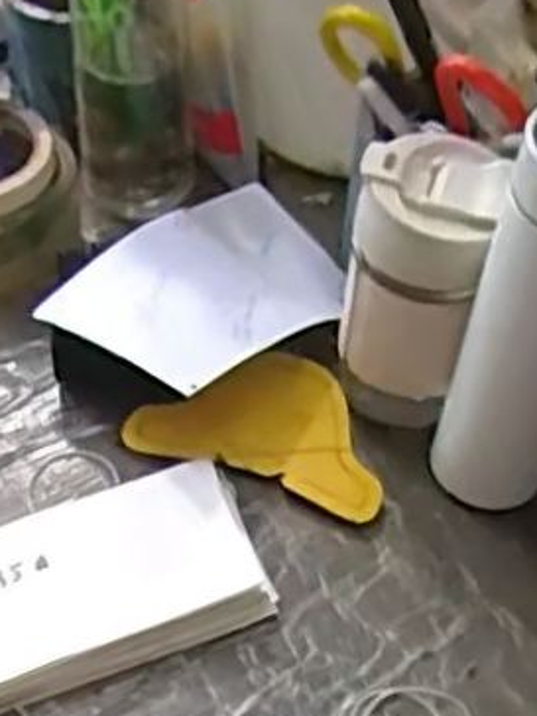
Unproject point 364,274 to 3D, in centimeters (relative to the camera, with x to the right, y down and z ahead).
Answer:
(5.0, -4.2, 58.4)

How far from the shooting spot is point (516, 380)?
21.42 inches

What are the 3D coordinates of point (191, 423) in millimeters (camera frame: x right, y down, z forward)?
(-44, 38, 629)

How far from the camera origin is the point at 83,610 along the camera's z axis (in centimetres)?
53.2

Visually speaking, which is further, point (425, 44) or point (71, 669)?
point (425, 44)

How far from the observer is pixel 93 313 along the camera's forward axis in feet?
1.975

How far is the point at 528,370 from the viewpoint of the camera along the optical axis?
21.21 inches

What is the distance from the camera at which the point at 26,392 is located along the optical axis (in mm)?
647

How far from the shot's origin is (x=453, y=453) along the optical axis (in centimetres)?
59.9

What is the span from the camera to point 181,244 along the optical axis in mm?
666

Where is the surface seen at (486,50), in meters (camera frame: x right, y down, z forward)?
(0.121, -0.169, 0.638)

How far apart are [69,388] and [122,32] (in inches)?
9.15

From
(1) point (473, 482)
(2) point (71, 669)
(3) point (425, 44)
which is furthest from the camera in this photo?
(3) point (425, 44)

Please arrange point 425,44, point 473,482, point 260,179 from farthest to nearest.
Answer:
1. point 260,179
2. point 425,44
3. point 473,482

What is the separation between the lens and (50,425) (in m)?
0.634

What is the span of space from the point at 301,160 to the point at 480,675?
1.276 ft

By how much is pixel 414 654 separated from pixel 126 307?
0.236 m

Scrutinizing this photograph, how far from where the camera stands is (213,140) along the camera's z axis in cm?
76.1

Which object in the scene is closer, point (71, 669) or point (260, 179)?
point (71, 669)

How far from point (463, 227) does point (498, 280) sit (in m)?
0.035

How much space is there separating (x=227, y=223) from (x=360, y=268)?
142mm

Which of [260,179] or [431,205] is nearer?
[431,205]

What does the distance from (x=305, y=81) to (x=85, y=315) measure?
23.8 centimetres
